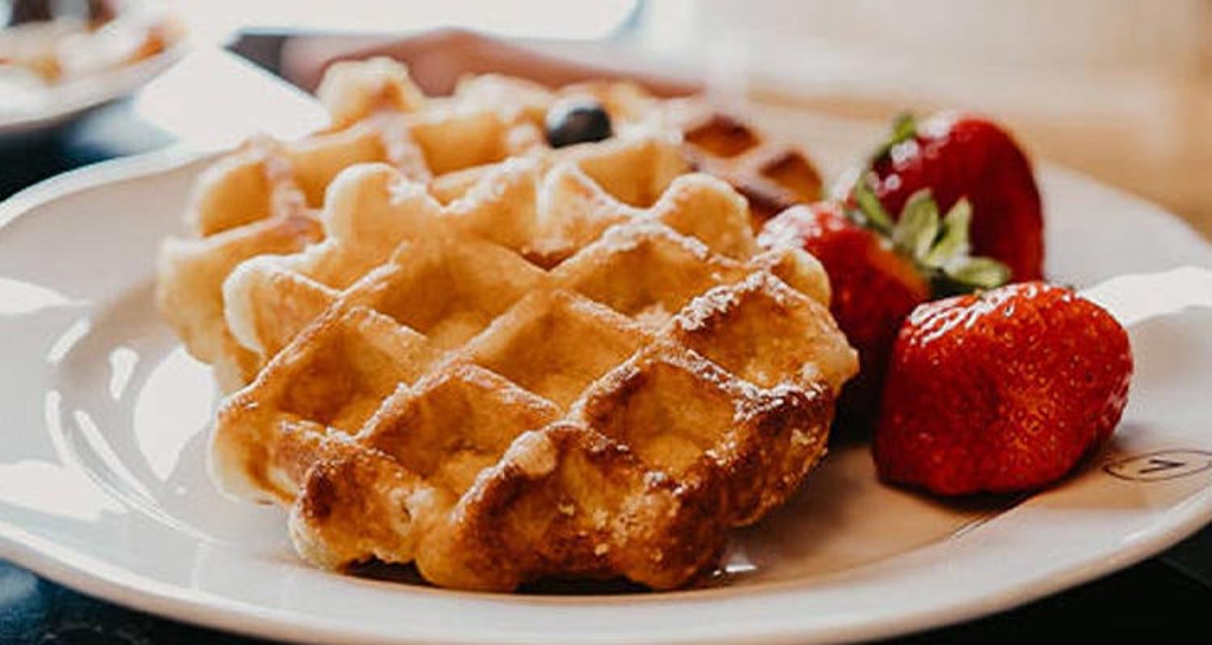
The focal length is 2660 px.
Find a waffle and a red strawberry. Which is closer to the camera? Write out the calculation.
Waffle: at (443, 162), depth ≈ 45.6 cm
Red strawberry: at (1001, 392), depth ≈ 37.4 cm
Comparison: 37.4 < 45.6
Answer: red strawberry
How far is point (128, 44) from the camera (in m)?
0.590
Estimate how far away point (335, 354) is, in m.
0.375
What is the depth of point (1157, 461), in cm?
37.0
